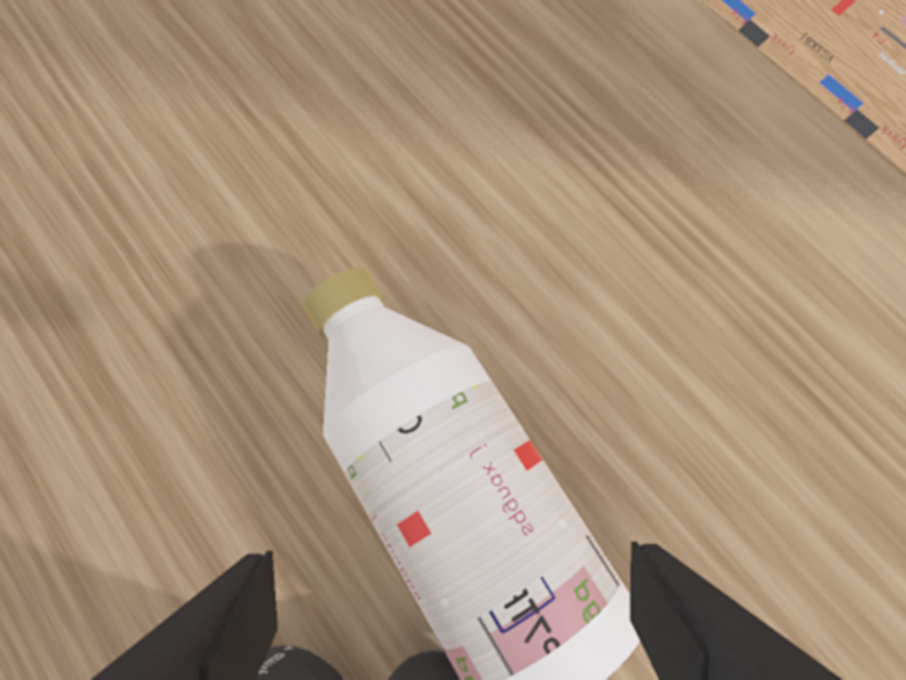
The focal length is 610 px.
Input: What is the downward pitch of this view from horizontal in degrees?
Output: 72°
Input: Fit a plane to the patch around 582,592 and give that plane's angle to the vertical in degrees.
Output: 39°
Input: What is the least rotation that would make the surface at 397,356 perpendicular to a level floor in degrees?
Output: 46°
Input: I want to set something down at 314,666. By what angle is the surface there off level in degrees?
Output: 90°
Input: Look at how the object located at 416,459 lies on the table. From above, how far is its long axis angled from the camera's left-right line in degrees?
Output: 56°
